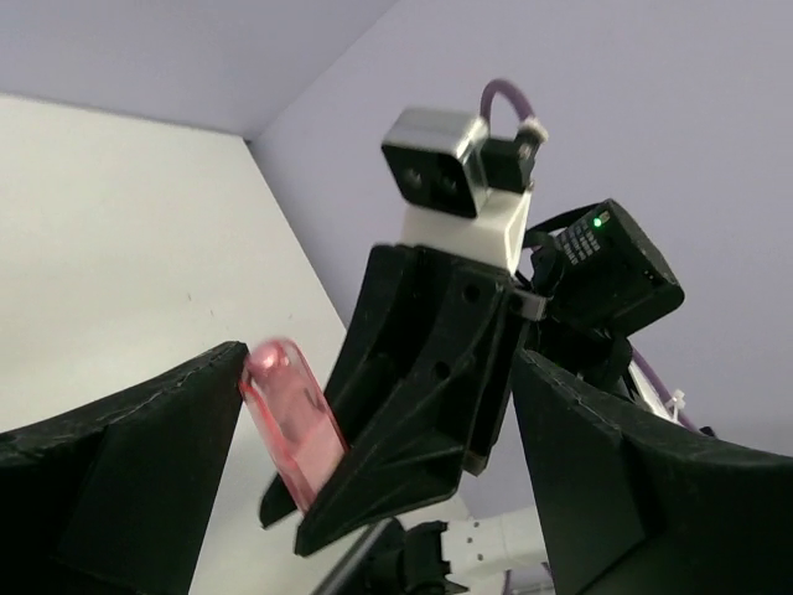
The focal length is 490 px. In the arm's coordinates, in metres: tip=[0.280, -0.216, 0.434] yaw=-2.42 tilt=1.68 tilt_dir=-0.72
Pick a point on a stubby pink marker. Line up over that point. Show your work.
Stubby pink marker: pixel (281, 393)
Spot straight below the gripper: (306, 397)
Error right in the image ≈ -0.010 m
Error up in the image ≈ -0.004 m
Image right, in the arm's axes = (cos(yaw), sin(yaw)) = (cos(-2.42), sin(-2.42)) = (-0.751, -0.661)
Image up, in the arm's axes = (-sin(yaw), cos(yaw)) = (0.661, -0.751)
Move = error right × image right + error up × image up = -0.010 × (-0.751, -0.661) + (-0.004) × (0.661, -0.751) = (0.005, 0.010) m
Target = tip + move = (0.280, -0.216) + (0.005, 0.010) = (0.285, -0.206) m
Distance to move = √(0.005² + 0.010²) = 0.011 m
Lined up before the move (within 0.02 m)? 0.011 < 0.02, so yes
